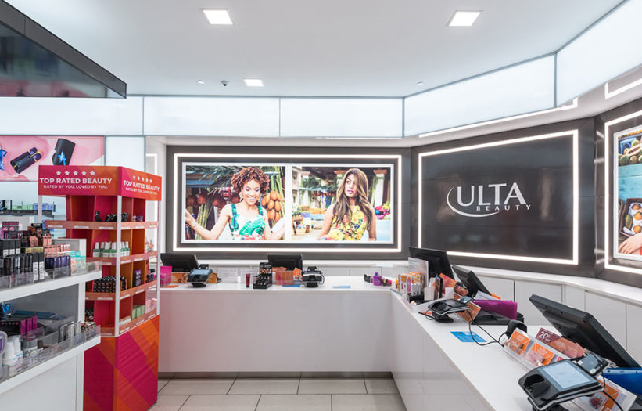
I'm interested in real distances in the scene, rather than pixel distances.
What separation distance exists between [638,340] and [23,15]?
584cm

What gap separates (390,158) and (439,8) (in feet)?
10.6

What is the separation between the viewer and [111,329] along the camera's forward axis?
2.77 metres

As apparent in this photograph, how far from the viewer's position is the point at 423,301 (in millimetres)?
2911

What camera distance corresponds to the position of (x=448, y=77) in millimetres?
4567

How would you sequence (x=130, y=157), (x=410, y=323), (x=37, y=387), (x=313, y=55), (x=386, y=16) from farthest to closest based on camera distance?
1. (x=130, y=157)
2. (x=313, y=55)
3. (x=386, y=16)
4. (x=410, y=323)
5. (x=37, y=387)

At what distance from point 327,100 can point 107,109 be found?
3333mm

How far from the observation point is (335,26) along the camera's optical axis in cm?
342

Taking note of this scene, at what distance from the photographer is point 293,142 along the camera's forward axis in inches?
232

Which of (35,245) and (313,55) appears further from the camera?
(313,55)

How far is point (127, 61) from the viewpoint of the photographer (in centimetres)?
428

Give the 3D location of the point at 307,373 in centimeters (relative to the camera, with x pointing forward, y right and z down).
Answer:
(372, -14, 181)

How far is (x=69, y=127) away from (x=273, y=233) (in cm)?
348

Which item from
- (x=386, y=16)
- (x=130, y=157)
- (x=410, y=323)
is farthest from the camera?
(x=130, y=157)

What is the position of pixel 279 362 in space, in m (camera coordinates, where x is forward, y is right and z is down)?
(3.66, -0.44, 1.67)

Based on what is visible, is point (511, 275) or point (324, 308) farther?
point (511, 275)

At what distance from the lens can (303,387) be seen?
3.46 meters

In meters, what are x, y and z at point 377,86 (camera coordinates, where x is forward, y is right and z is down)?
(4.94, 0.79, -1.66)

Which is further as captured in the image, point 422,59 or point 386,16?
point 422,59

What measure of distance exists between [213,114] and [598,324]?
5286 millimetres

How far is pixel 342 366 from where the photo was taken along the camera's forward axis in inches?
144

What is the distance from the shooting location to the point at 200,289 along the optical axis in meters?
3.70

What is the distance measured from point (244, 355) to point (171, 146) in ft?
13.4
